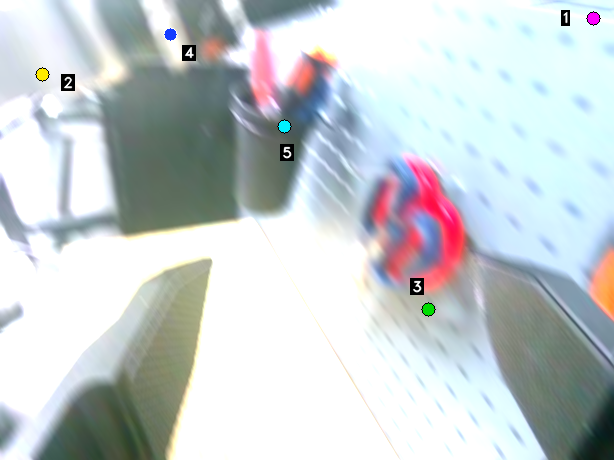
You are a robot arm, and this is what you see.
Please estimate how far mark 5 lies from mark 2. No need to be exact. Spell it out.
seventeen centimetres

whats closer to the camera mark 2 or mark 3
mark 2

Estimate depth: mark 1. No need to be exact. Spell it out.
seventeen centimetres

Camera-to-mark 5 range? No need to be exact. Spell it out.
thirty-two centimetres

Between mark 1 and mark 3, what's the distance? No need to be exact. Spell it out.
twenty centimetres

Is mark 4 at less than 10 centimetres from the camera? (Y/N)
N

